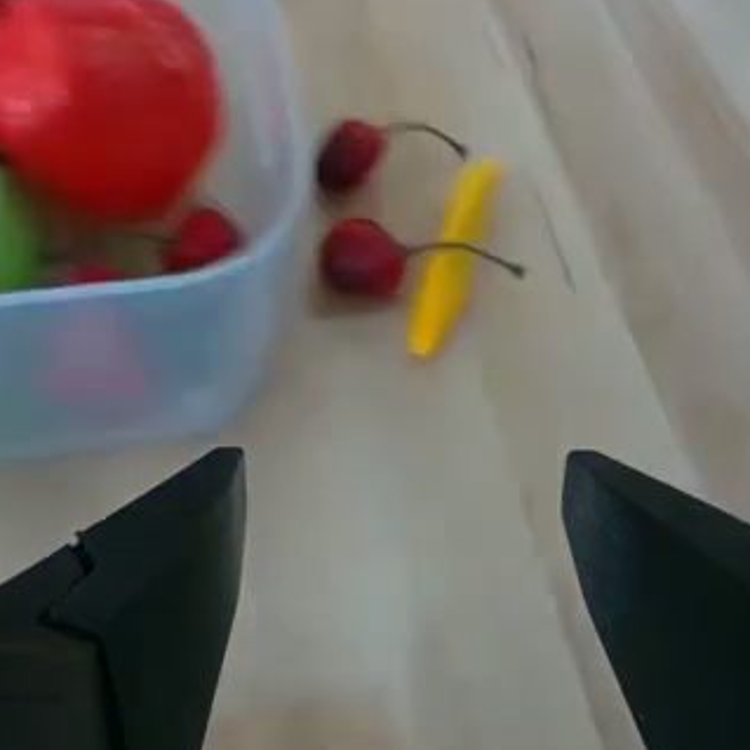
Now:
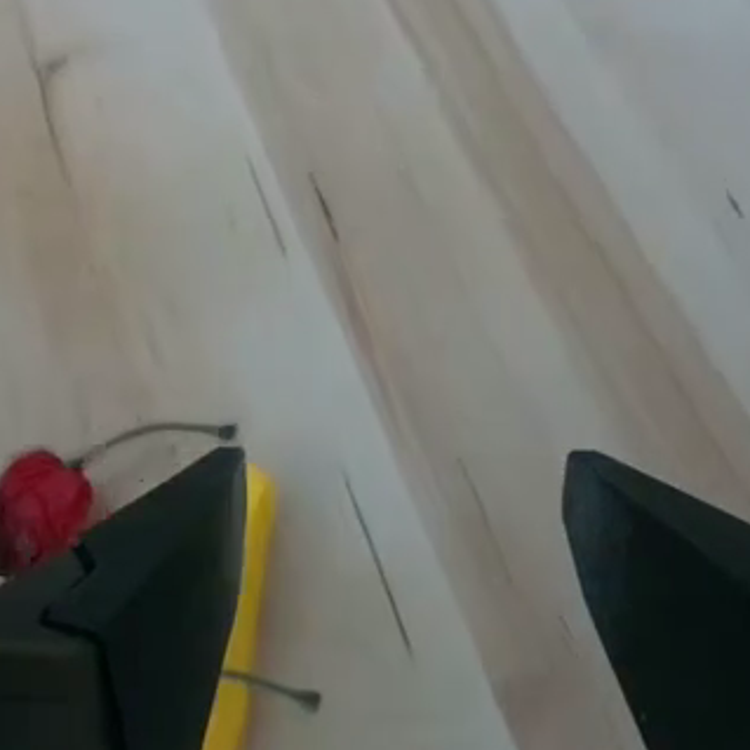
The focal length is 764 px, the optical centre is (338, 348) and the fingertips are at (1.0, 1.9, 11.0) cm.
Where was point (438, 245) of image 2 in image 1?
[603, 84]
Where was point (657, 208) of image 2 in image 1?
[749, 89]
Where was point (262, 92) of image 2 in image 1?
out of view
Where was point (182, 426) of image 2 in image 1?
[438, 133]
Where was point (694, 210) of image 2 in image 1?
out of view
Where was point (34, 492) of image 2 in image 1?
[359, 137]
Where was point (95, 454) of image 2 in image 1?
[394, 129]
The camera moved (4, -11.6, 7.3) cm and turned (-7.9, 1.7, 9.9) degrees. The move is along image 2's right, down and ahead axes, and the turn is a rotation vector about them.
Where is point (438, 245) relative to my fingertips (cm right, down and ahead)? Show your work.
Match in image 1: (603, 84)
Lens distortion: small
With the camera's turn undone = (603, 84) rotated by (7.9, -1.7, -9.9) degrees = (533, -80)
Disparity in y = -80 − 245 = -325 px
Pixels from centre = -80 − 348 = -428 px
Depth = (focal length × move down − pixels from centre × move ahead) ÷ disparity = (764 × (-11.6) − (-428) × 7.3) ÷ (-325) = (-8862.4 − (-3124.4)) ÷ (-325) = -5738 ÷ (-325) = 17.7 cm
Right of the camera = (x − centre x) × depth ÷ focal length = (438 − 338) × 17.7 ÷ 764 = 2.3 cm
Down from the camera = (y − centre y) × depth ÷ focal length = (245 − 348) × 17.7 ÷ 764 = -2.4 cm
From the fingertips = (right, down, depth) − fingertips = (2.3, -2.4, 17.7) − (1.0, 1.9, 11.0) = (1.3, -4.3, 6.7) cm
Is that point where the fingertips would close? no
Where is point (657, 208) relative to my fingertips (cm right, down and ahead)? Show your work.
Match in image 1: (749, 89)
Lens distortion: small
With the camera's turn undone = (749, 89) rotated by (7.9, -1.7, -9.9) degrees = (684, -100)
Disparity in y = -100 − 208 = -308 px
Pixels from centre = -100 − 348 = -448 px
Depth = (focal length × move down − pixels from centre × move ahead) ÷ disparity = (764 × (-11.6) − (-448) × 7.3) ÷ (-308) = (-8862.4 − (-3270.4)) ÷ (-308) = -5592 ÷ (-308) = 18.2 cm
Right of the camera = (x − centre x) × depth ÷ focal length = (657 − 338) × 18.2 ÷ 764 = 7.6 cm
Down from the camera = (y − centre y) × depth ÷ focal length = (208 − 348) × 18.2 ÷ 764 = -3.3 cm
From the fingertips = (right, down, depth) − fingertips = (7.6, -3.3, 18.2) − (1.0, 1.9, 11.0) = (6.6, -5.2, 7.2) cm
Is that point where the fingertips would close? no
